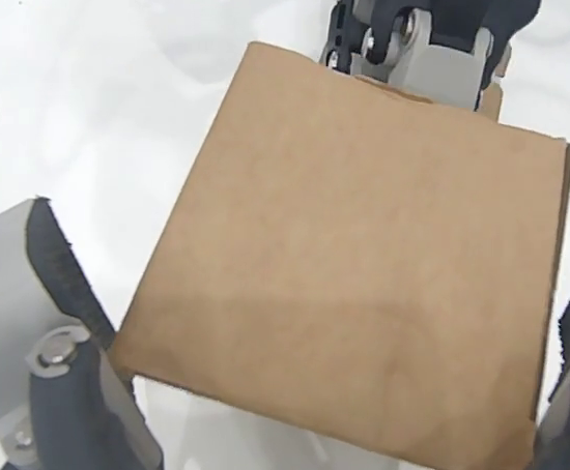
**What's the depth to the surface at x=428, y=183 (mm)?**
Maybe 112 mm.

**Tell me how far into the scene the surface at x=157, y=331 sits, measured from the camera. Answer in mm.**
I'd say 100 mm.

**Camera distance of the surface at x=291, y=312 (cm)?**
10.1 cm, roughly.

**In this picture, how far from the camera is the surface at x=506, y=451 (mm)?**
It's 90 mm away.

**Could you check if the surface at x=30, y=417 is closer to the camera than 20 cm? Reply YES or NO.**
YES

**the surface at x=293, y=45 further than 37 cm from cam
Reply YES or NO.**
NO

